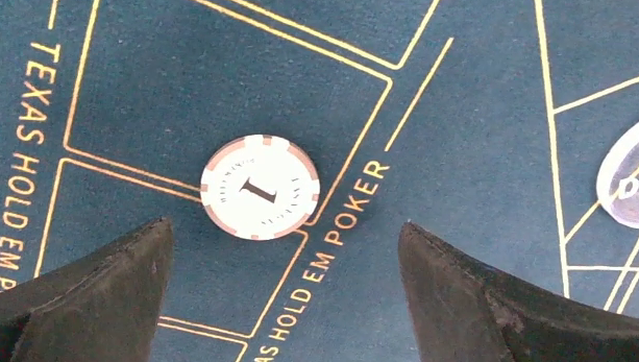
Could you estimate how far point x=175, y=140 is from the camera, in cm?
Approx. 14.2 centimetres
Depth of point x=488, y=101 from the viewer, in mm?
Approx. 150 millimetres
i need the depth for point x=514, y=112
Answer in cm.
Approx. 15.3 centimetres
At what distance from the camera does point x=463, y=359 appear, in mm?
Approx. 97 millimetres
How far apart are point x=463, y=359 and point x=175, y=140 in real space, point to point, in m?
Approx. 0.102 metres
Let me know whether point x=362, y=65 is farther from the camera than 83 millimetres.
Yes
